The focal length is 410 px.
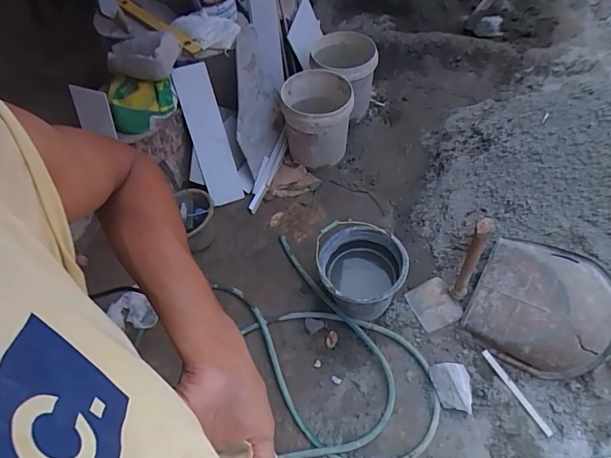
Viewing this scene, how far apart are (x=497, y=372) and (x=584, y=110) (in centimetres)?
92.0

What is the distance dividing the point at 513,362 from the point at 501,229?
444 millimetres

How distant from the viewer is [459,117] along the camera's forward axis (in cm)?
179.5

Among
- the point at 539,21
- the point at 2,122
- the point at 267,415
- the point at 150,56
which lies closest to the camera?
the point at 2,122

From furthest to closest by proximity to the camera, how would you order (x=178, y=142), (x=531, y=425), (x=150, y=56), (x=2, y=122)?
1. (x=178, y=142)
2. (x=150, y=56)
3. (x=531, y=425)
4. (x=2, y=122)

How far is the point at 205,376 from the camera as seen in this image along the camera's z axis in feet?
1.194

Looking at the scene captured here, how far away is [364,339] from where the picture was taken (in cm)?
141.2

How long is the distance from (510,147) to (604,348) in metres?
0.735

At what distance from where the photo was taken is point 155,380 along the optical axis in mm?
306

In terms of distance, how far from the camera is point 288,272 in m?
1.618

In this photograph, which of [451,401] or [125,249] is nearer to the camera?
[125,249]

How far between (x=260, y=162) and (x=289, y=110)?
27.8 cm

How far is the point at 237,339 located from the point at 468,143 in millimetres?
1526

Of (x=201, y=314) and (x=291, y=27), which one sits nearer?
(x=201, y=314)

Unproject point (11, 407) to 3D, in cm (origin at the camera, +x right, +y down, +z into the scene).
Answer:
(-13.8, 8.4, 19.2)

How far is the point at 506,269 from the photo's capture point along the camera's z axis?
1.358 metres

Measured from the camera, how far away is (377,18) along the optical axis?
2.537 m

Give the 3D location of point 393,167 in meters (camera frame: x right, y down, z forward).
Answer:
(0.397, -0.277, 1.846)

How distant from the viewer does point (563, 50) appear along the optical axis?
6.502ft

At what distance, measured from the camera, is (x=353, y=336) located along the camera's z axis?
1.424 metres

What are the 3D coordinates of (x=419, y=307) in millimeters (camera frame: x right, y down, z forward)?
(415, 287, 1487)

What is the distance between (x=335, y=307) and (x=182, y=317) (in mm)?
1138

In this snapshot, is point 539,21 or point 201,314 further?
point 539,21
